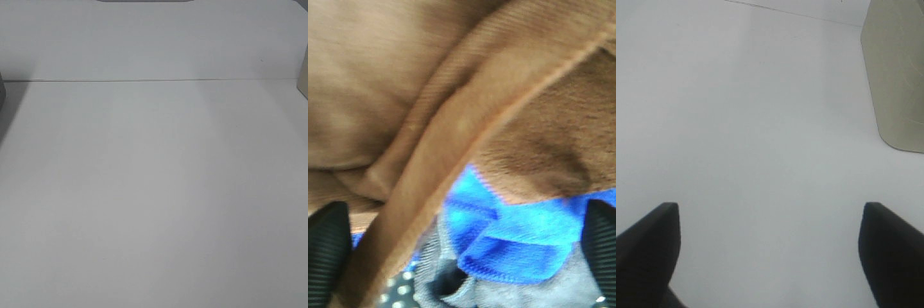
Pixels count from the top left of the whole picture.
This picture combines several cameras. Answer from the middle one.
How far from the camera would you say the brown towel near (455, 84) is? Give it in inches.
4.1
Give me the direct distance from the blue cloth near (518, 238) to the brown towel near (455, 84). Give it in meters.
0.086
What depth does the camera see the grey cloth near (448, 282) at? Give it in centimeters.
18.8
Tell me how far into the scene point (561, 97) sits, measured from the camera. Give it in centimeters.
10.9
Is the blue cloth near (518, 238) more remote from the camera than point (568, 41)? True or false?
true
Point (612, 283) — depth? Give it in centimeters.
8.7
